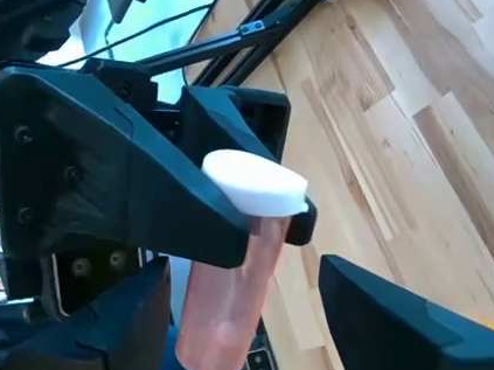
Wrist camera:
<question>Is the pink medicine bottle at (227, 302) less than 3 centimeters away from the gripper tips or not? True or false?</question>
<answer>True.</answer>
